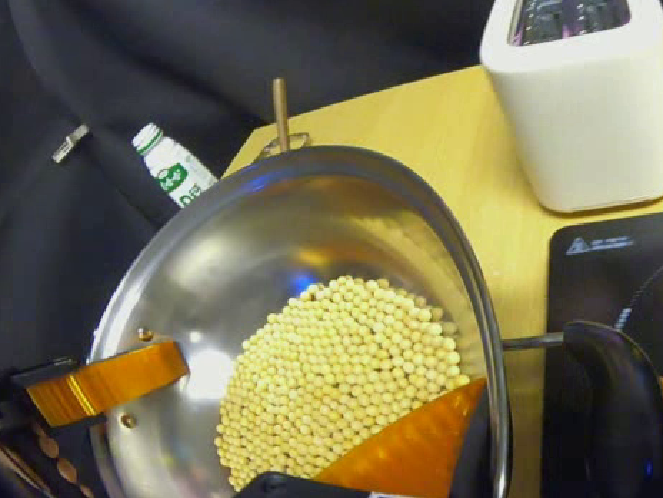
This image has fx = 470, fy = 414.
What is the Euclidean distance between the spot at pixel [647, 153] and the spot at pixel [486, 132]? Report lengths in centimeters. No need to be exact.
23
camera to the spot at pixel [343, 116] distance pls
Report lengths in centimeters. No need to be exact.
70
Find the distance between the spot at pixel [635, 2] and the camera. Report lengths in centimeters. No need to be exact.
22
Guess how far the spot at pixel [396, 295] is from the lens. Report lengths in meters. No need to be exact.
0.22
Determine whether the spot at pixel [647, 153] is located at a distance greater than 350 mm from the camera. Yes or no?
no
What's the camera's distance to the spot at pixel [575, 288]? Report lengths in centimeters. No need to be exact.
25
